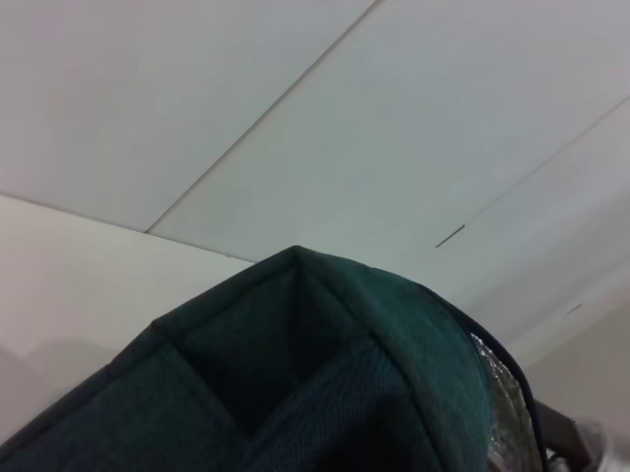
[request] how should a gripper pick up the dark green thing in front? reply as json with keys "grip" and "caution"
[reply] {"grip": "pinch a raised fold or edge gently but firmly", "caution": "lift slowly, since it may sag or have something inside"}
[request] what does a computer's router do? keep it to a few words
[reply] passes data between networks
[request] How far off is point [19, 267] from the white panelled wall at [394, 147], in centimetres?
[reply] Somewhere around 31.2 centimeters.
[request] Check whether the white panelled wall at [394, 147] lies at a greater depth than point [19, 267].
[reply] Yes.
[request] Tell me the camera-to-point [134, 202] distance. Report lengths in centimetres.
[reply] It's about 43.8 centimeters away.
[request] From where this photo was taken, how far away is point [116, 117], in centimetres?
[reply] Roughly 36.9 centimeters.
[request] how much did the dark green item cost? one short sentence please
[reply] i can't tell its price from a photo.
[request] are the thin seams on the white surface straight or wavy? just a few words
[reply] mostly straight lines
